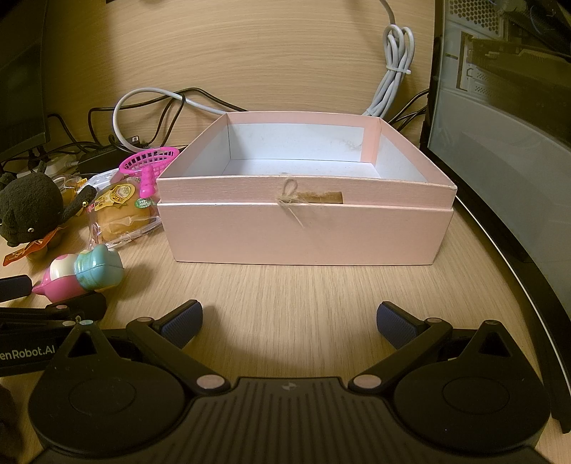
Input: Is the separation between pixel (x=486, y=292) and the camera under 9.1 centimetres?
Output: No
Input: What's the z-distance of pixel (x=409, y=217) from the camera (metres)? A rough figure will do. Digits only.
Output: 0.16
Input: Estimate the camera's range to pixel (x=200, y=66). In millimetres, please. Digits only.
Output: 329
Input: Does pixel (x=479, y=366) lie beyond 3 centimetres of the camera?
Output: Yes
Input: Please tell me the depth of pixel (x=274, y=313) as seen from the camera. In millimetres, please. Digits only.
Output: 156
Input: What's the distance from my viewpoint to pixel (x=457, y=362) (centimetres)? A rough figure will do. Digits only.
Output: 6
